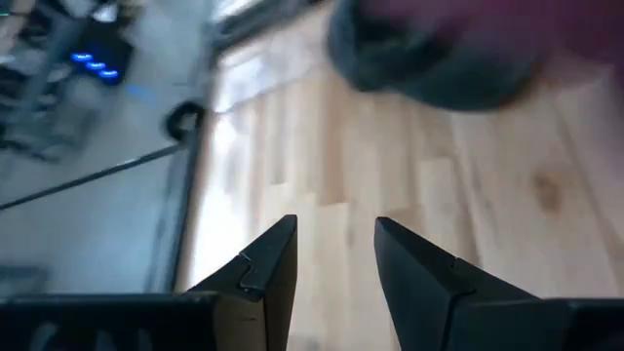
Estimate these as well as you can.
Prompt: Which one is farther, camera-wise: the spot at pixel (x=510, y=197) or the spot at pixel (x=88, y=206)?
Response: The spot at pixel (x=88, y=206) is further.

Prompt: Camera-to-spot at pixel (x=340, y=35) range in m?
Response: Close to 0.39 metres.

Prompt: Please report the distance between the lens and the spot at pixel (x=44, y=167). Answer in m.
Response: That's 3.28 metres.

Prompt: What depth does the camera see the spot at pixel (x=97, y=152) at in m?
Response: 2.81 metres or so.

Prompt: Roughly how far is the spot at pixel (x=44, y=167) from the spot at pixel (x=46, y=225) in the actual scene in m?
Response: About 0.89 metres.

Prompt: Farther one, the spot at pixel (x=40, y=181) or the spot at pixel (x=46, y=225)?
Response: The spot at pixel (x=40, y=181) is the farther one.

Prompt: distance between the spot at pixel (x=340, y=35) and the spot at pixel (x=88, y=206) in m?
Response: I'd say 2.85 metres.

Prompt: how far apart the spot at pixel (x=97, y=152) and the spot at pixel (x=40, y=181)
Answer in m.
Response: They're about 0.96 metres apart.

